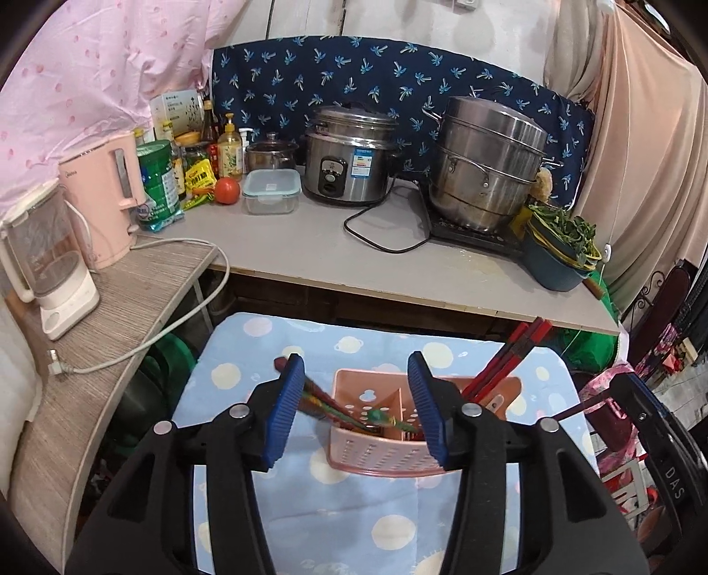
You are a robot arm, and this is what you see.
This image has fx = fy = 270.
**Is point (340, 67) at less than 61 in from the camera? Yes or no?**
Yes

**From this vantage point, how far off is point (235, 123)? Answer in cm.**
82.9 cm

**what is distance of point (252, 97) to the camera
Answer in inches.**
29.9 in

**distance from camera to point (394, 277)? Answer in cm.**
51.3 cm

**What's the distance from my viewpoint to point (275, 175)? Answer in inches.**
26.6 in

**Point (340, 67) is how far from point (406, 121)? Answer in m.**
0.293 m

